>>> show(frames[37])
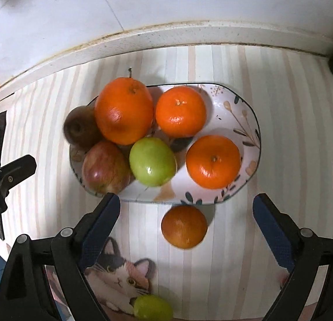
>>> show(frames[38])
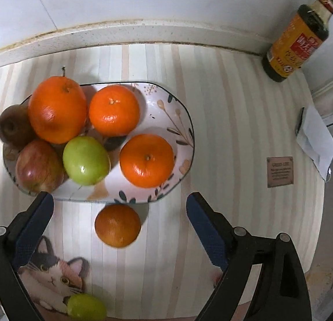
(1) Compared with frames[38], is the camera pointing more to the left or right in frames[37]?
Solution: Left.
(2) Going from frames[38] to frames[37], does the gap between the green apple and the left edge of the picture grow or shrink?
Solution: Grow.
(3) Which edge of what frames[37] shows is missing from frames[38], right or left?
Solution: Left.
